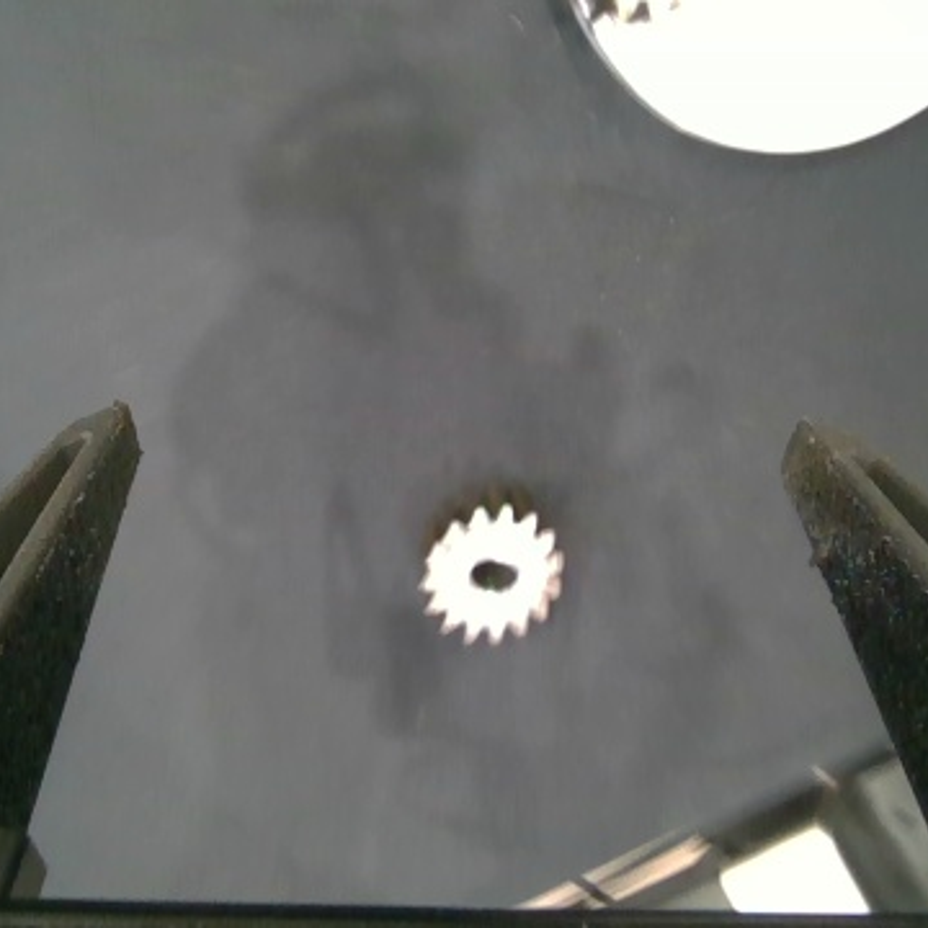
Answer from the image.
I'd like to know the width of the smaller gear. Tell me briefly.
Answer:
Looks like 0.04 m.
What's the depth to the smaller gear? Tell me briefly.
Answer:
0.25 m, roughly.
